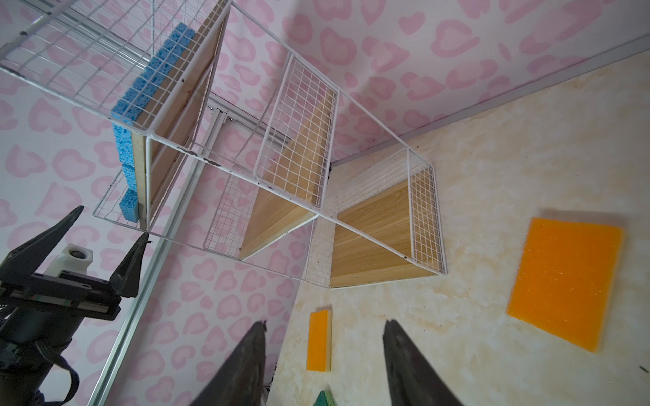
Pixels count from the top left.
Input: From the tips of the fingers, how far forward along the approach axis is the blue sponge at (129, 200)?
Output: Close to 19.2cm.
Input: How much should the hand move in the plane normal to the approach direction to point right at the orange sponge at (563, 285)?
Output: Go 25.1cm to the right and 8.9cm down.
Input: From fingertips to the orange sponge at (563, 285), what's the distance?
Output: roughly 28.8cm
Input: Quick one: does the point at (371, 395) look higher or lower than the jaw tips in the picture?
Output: In the picture, the point at (371, 395) appears lower than the jaw tips.
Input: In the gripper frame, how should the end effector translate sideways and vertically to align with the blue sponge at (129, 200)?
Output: Move the gripper 23.5cm to the left and 3.5cm down.
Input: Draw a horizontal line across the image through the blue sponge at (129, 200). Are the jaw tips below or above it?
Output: In the image, the jaw tips are below the blue sponge at (129, 200).
